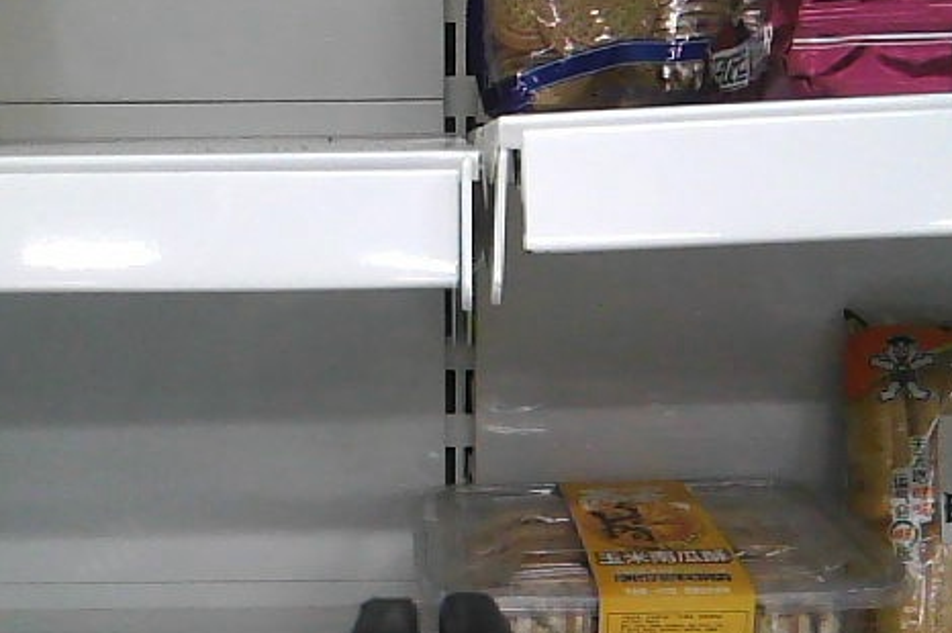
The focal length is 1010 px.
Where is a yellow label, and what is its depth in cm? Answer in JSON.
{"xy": [675, 585], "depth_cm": 47.9}
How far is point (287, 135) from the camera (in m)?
0.570
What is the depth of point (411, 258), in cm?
24.1
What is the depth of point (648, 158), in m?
0.228
